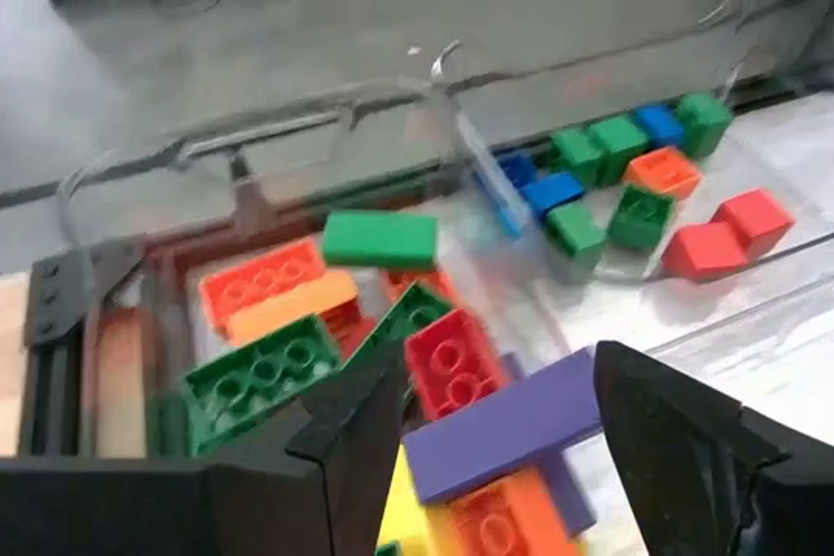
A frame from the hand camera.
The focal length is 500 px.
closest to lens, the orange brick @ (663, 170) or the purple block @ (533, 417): purple block
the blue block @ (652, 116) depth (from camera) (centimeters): 33.9
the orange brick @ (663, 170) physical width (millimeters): 42
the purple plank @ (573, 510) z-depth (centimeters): 18.6
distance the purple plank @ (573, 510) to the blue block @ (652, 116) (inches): 10.5
